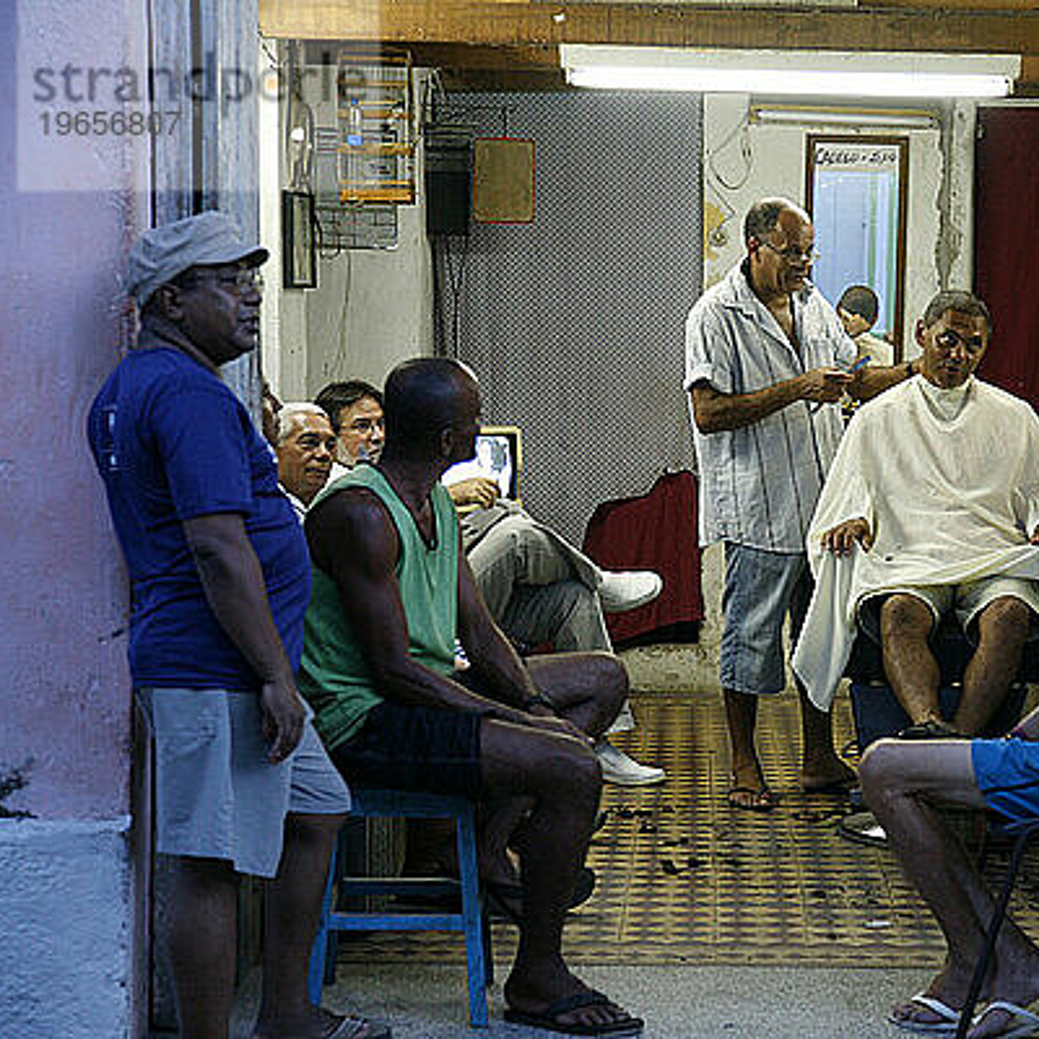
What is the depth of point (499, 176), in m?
7.324
